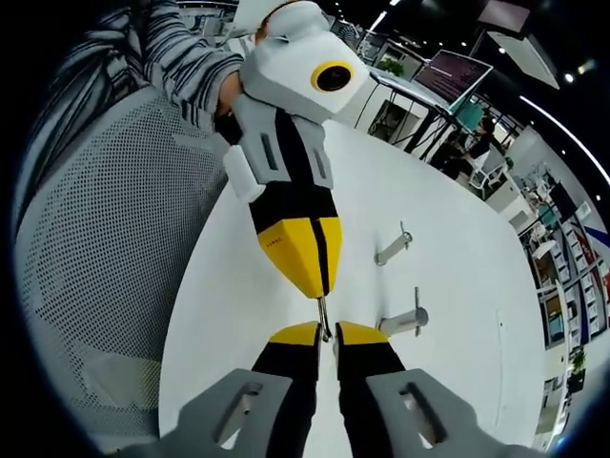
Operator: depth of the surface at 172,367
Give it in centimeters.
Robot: 12.0 centimeters
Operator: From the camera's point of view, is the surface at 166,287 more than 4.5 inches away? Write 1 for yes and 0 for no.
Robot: 1
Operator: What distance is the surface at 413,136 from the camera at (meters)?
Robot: 0.714 meters
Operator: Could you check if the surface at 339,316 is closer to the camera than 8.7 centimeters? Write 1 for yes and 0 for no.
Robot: 0
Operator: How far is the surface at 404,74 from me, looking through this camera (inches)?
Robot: 78.8 inches
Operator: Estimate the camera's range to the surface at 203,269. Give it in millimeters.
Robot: 186 millimeters
